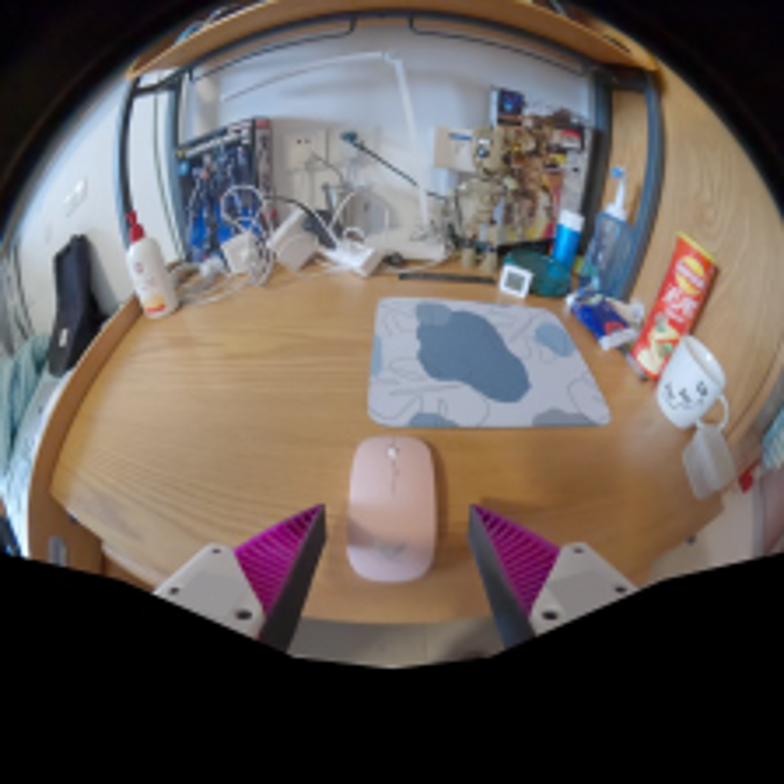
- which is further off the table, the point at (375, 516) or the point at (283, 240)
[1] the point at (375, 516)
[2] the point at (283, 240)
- 2
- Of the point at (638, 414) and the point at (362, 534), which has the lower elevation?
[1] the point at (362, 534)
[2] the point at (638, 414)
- 2
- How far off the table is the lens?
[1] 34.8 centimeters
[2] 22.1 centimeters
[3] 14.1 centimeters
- 2
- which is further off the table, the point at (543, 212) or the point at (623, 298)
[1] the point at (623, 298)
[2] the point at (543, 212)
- 2
